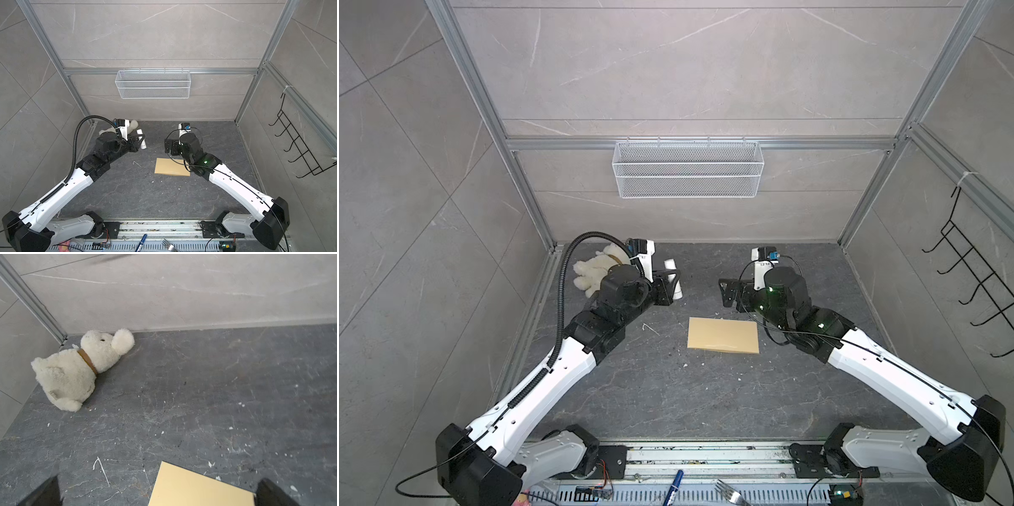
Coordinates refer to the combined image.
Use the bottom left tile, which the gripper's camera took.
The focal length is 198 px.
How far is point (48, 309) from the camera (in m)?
0.736
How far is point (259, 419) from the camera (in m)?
0.372
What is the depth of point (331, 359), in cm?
39.3
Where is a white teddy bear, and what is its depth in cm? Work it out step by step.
Location: (75, 371)
Edge pixels: (43, 391), (134, 344)
Span in pixels = √((134 − 43)² + (391 − 344)²) = 102 px
Real span ≈ 25.2 cm
Depth = focal length × real span / span in pixels = 198 × 25.2 / 102 = 48.9 cm
